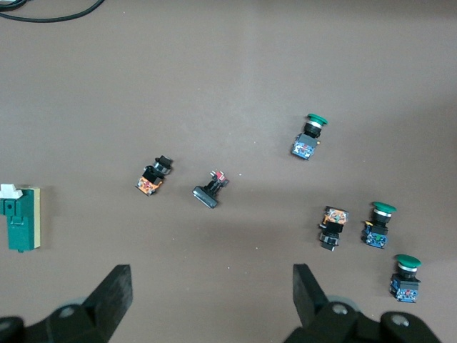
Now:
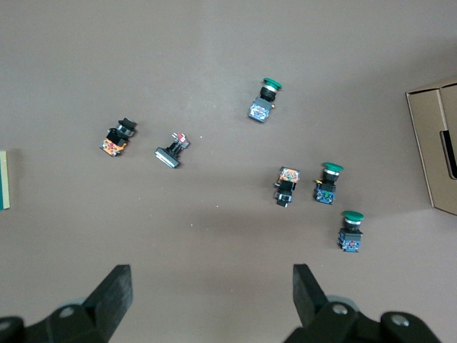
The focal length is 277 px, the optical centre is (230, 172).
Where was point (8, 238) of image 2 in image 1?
[36, 278]
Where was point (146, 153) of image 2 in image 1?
[183, 191]
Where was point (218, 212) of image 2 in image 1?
[257, 255]
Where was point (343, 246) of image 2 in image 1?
[397, 295]
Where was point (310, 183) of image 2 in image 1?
[358, 224]
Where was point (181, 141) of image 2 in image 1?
[219, 179]
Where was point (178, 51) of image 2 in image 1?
[217, 87]
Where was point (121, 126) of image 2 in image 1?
[157, 163]
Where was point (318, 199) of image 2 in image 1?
[368, 243]
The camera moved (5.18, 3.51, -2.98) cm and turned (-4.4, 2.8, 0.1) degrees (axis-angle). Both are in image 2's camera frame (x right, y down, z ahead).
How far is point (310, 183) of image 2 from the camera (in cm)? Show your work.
Same point in image 1: (358, 224)
Lens distortion: small
Corrected for the turn = (358, 224) rotated by (4.4, -2.8, -0.1) degrees = (341, 201)
Disparity in x = 341 − 310 = 31 px
Pixels from centre = 341 − 230 = 111 px
Depth = (focal length × move right − pixels from centre × move ahead) ÷ disparity = (277 × 5.18 − 111 × (-2.98)) ÷ 31 = (1434.86 − (-330.78)) ÷ 31 = 1765.64 ÷ 31 = 57.0 cm
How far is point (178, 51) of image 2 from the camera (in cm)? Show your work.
Same point in image 1: (217, 87)
Lens distortion: small
Corrected for the turn = (217, 87) rotated by (4.4, -2.8, -0.1) degrees = (203, 63)
Disparity in x = 203 − 178 = 25 px
Pixels from centre = 203 − 230 = -27 px
Depth = (focal length × move right − pixels from centre × move ahead) ÷ disparity = (277 × 5.18 − (-27) × (-2.98)) ÷ 25 = (1434.86 − 80.46) ÷ 25 = 1354.4 ÷ 25 = 54.2 cm
